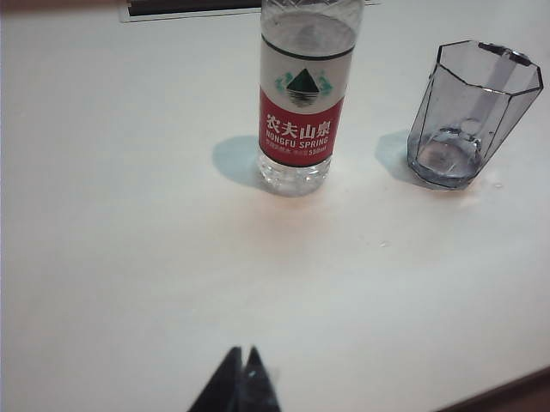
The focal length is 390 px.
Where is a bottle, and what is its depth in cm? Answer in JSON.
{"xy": [308, 34], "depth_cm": 23.4}
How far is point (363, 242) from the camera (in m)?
0.31
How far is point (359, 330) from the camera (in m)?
0.26
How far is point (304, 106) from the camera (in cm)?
26.9
